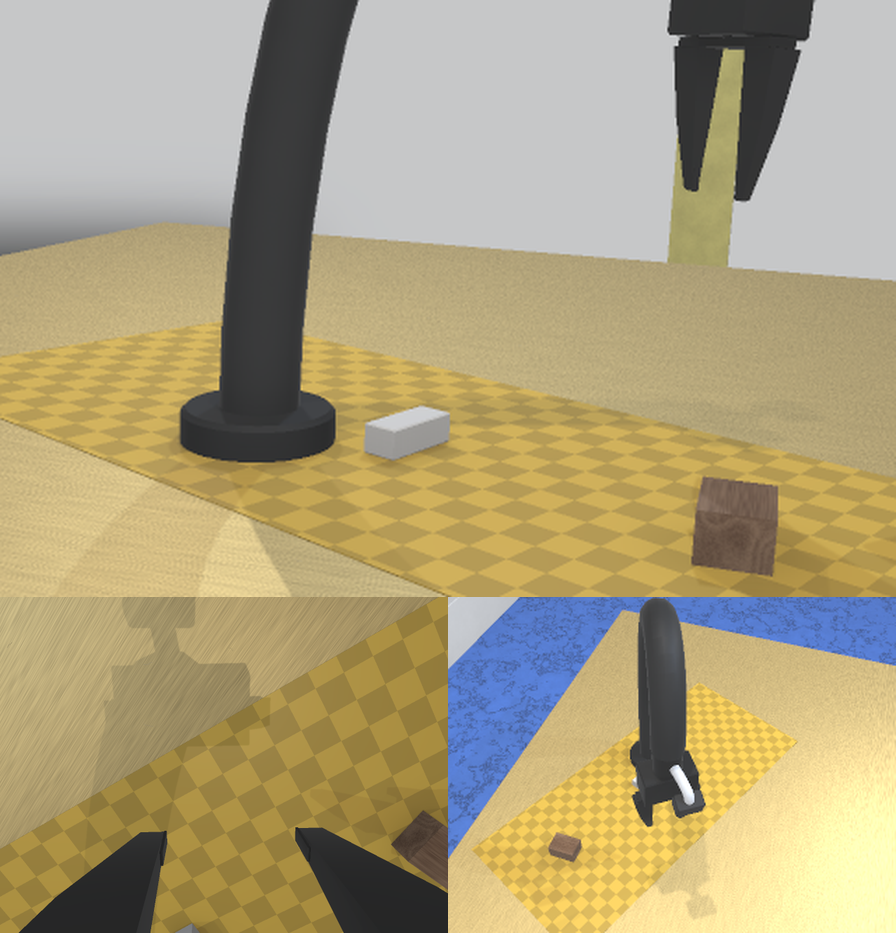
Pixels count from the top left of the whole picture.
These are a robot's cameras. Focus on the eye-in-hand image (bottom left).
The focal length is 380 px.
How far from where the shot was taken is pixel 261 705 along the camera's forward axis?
270 millimetres

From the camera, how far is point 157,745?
0.28m

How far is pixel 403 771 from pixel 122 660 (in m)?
0.22

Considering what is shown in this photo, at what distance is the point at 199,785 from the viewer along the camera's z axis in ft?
0.93

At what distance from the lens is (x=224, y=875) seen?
30.7 cm

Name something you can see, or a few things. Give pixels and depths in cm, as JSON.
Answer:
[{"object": "block", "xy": [440, 853], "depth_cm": 28.1}]

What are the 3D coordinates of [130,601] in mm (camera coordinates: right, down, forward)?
(-62, -109, 247)

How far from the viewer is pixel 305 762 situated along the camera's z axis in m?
0.28

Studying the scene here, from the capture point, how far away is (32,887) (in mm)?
302

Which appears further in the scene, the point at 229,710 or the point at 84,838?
the point at 84,838

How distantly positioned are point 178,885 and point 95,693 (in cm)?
16.5

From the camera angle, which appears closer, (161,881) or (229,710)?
(229,710)

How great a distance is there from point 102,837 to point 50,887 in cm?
6.5

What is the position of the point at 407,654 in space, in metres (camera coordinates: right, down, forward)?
(0.126, -0.076, 0.266)

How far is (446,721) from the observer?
281 millimetres

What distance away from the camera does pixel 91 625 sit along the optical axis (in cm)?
25.0

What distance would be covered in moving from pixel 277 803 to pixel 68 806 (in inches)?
6.36
